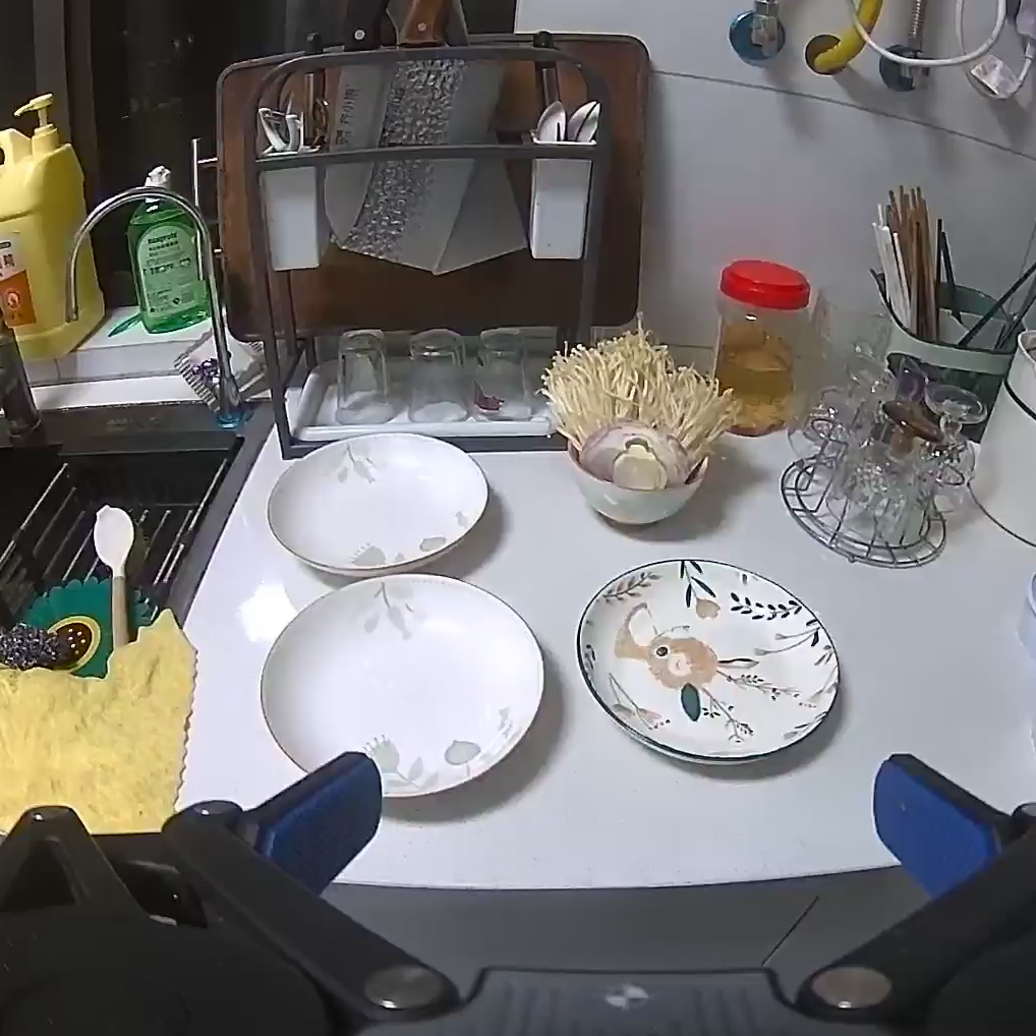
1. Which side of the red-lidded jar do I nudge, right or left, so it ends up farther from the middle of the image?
left
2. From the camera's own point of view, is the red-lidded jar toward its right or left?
right
